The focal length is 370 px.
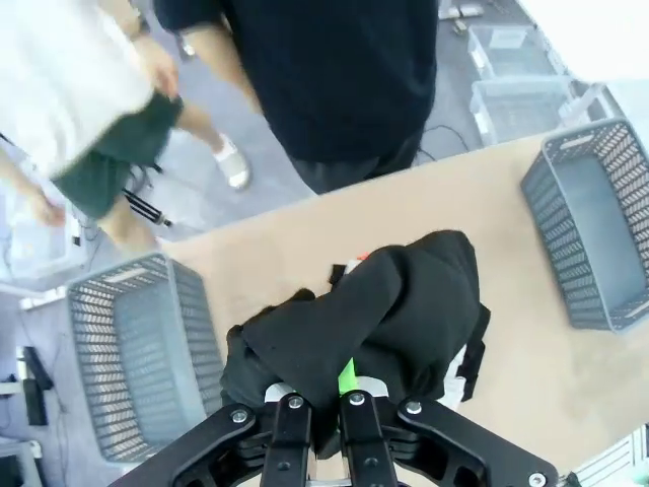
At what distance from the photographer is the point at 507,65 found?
5.209 ft

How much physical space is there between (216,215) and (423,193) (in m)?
1.19

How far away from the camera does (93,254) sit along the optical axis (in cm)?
164.5

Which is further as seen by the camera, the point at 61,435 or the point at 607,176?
the point at 61,435

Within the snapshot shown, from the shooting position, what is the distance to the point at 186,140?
1701 mm

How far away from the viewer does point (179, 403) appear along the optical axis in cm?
55.6

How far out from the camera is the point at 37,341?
159.2 centimetres

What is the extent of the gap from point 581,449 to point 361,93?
0.72m

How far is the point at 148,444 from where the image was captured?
0.53 meters

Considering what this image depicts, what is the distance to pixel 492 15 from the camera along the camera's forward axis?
169.2 centimetres

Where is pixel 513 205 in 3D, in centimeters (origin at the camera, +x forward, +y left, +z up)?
(55.9, -32.1, 6.6)

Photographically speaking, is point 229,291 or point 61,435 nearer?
point 229,291

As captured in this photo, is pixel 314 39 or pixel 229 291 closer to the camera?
pixel 314 39

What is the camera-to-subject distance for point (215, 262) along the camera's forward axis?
605 mm

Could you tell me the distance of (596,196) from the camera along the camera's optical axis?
0.54 metres

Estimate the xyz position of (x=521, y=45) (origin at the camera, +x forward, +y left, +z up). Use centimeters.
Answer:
(160.3, -109.8, 110.2)

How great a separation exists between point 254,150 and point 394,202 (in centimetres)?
119.3

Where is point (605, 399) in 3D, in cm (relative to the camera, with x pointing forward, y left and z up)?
(45.9, -49.3, -26.9)

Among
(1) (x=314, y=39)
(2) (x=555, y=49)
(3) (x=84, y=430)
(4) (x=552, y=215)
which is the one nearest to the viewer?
(1) (x=314, y=39)

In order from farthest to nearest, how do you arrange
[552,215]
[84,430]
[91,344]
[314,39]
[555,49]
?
[84,430]
[555,49]
[91,344]
[552,215]
[314,39]

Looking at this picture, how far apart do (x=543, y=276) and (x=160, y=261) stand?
0.61 m

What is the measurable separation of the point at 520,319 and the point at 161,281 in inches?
23.98

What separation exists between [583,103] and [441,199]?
2.677 ft
